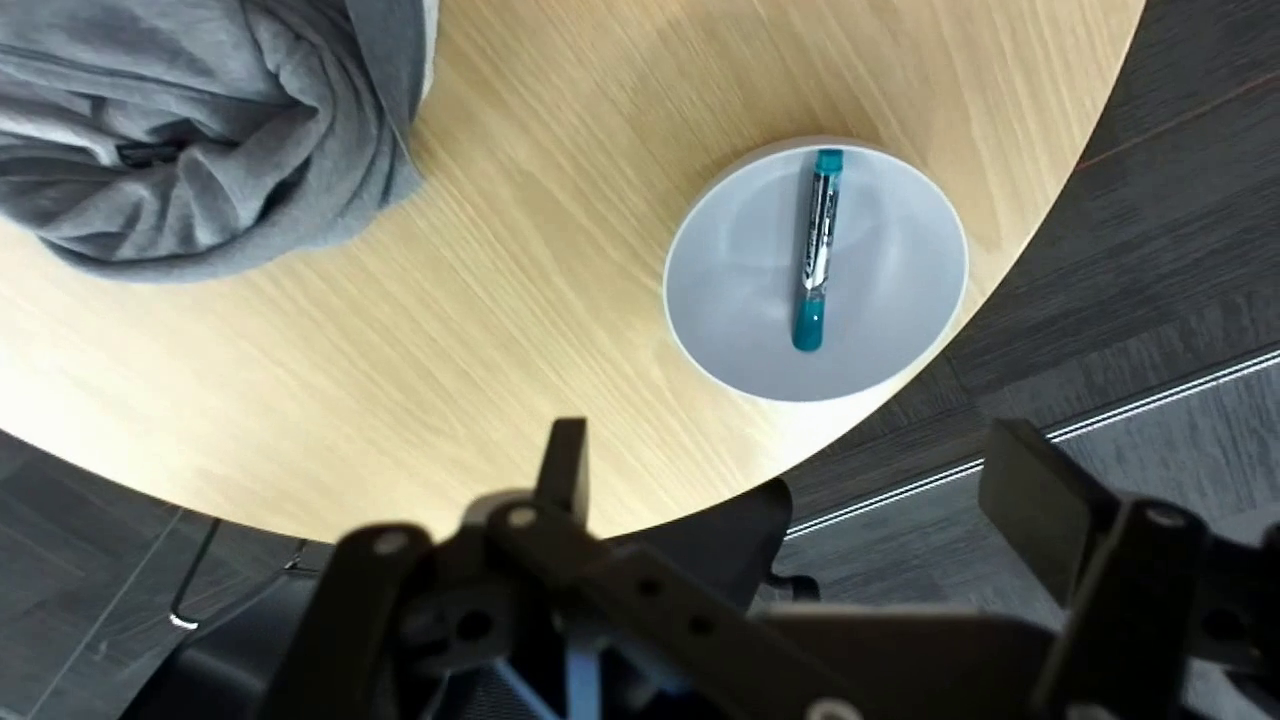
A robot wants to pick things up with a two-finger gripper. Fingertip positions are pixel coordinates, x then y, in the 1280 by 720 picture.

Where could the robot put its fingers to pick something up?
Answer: [[782, 244], [848, 225]]

